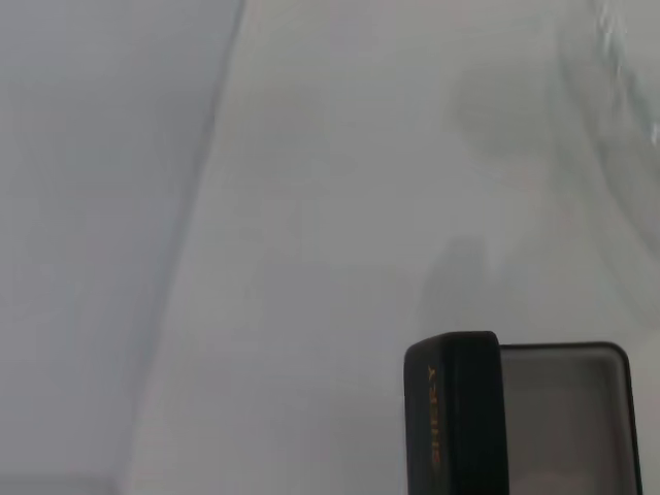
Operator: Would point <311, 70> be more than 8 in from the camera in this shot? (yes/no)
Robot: yes
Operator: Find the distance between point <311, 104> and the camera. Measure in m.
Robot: 0.398 m
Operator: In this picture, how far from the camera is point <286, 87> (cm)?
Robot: 40.3 cm
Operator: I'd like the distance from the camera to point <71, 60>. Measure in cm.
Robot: 38.1 cm
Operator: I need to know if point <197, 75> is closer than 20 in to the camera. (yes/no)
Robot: yes
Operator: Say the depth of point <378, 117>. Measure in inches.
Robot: 15.4 in
